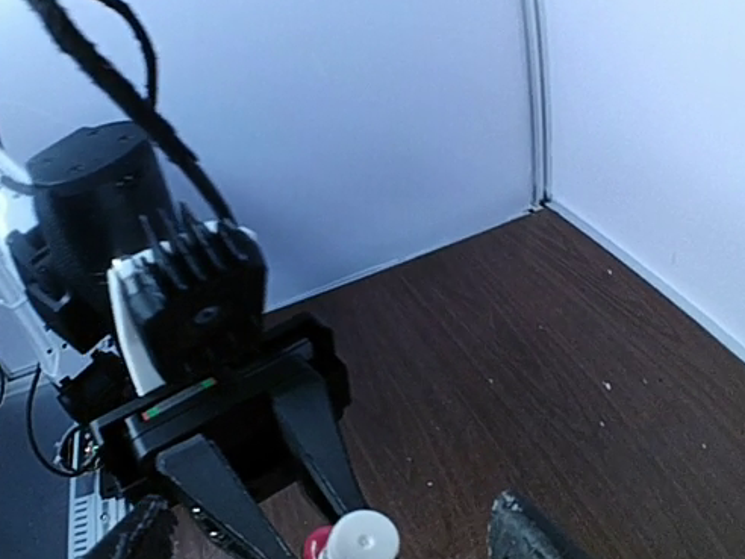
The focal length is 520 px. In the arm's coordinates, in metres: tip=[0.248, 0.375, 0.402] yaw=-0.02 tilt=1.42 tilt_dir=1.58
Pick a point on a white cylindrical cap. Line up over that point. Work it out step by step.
White cylindrical cap: at (362, 549)
Going straight down, the gripper lands at: (342, 547)
Error right in the image ≈ 0.004 m
Error up in the image ≈ -0.001 m
Image right, in the arm's axes = (cos(yaw), sin(yaw)) = (cos(-0.02), sin(-0.02)) = (1.000, -0.020)
Image up, in the arm's axes = (-sin(yaw), cos(yaw)) = (0.020, 1.000)
Move = error right · image right + error up · image up = 0.004 · (1.000, -0.020) + (-0.001) · (0.020, 1.000) = (0.004, -0.001) m
New position = tip + move = (0.248, 0.375) + (0.004, -0.001) = (0.252, 0.374) m
Distance to move = √(0.004² + (-0.001)²) = 0.004 m
Lined up before moving (within 0.02 m)? 0.004 < 0.02, so yes
